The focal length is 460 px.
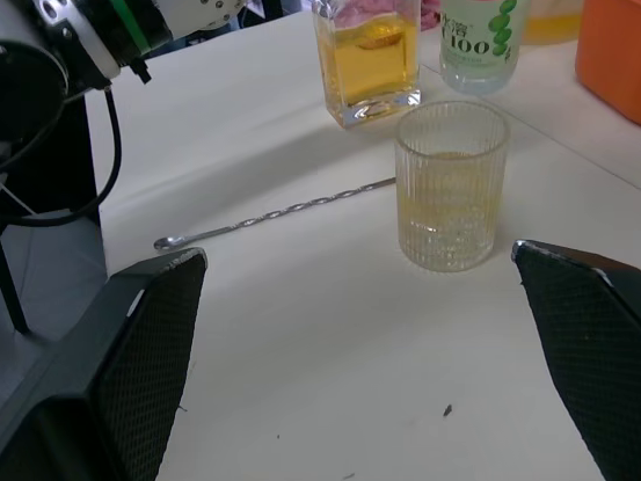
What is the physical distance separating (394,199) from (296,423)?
0.647ft

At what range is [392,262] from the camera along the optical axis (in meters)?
0.33

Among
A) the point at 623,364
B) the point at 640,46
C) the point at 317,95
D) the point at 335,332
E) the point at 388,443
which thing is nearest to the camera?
the point at 623,364

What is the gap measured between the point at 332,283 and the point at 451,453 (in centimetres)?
13.2

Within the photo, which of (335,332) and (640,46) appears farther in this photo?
(640,46)

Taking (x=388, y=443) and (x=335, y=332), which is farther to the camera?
(x=335, y=332)

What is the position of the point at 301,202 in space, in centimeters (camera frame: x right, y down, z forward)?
(-1.6, -3.3, 38.7)

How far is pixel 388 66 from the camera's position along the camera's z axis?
43.9cm

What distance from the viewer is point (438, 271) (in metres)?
0.31

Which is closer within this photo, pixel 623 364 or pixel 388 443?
pixel 623 364

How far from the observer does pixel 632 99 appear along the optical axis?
39.0cm

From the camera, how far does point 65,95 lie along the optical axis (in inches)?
10.86

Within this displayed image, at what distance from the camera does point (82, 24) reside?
0.893ft

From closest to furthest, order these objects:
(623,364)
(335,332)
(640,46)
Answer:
(623,364) → (335,332) → (640,46)

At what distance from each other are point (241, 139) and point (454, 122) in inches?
9.73

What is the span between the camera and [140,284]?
7.1 cm

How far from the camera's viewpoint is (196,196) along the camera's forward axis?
0.41m

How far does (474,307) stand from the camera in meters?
0.29

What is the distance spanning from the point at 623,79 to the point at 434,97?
0.566 ft

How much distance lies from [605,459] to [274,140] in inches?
16.72

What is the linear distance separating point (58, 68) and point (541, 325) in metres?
0.29

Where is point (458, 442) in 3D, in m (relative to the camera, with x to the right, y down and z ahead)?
(0.070, 0.103, 0.232)

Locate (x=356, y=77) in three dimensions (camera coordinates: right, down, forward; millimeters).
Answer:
(35, -159, 435)
